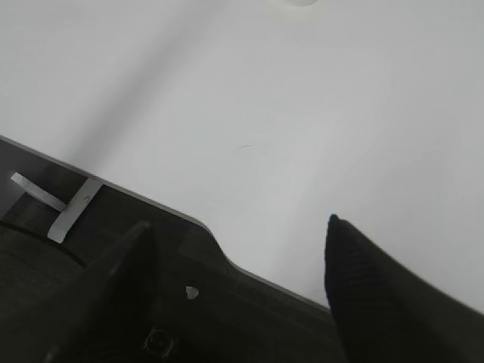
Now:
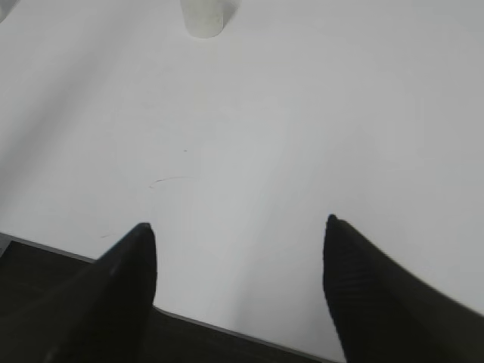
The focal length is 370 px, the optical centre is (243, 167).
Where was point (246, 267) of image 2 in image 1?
[324, 239]
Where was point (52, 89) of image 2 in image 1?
[153, 52]
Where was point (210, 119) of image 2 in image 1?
[299, 91]
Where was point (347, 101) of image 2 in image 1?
[450, 81]
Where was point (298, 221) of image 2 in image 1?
[382, 202]
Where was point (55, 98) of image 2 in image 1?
[155, 61]
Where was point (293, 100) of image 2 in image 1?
[388, 76]
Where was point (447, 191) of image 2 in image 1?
out of view
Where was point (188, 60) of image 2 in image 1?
[282, 29]
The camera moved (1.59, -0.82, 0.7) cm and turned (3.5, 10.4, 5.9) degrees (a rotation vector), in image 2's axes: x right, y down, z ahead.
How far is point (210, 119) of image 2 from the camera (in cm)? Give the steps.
Match in image 1: (299, 91)
Lens distortion: small
Without the rotation = (299, 91) rotated by (-3.5, -10.4, -5.9) degrees = (224, 113)
Disparity in x = 224 - 210 = 14 px
Pixels from centre = 224 - 243 = -19 px
Depth = (focal length * move right - pixels from centre * move ahead) / disparity = (370 * 1.59 - (-19) * 0.7) / 14 = (588.3 - (-13.3)) / 14 = 601.6 / 14 = 43.0 cm
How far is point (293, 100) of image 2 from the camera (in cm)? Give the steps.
Match in image 1: (388, 76)
Lens distortion: small
Without the rotation = (388, 76) rotated by (-3.5, -10.4, -5.9) degrees = (305, 93)
Disparity in x = 305 - 293 = 12 px
Pixels from centre = 305 - 243 = 62 px
Depth = (focal length * move right - pixels from centre * move ahead) / disparity = (370 * 1.59 - 62 * 0.7) / 12 = (588.3 - 43.4) / 12 = 544.9 / 12 = 45.4 cm
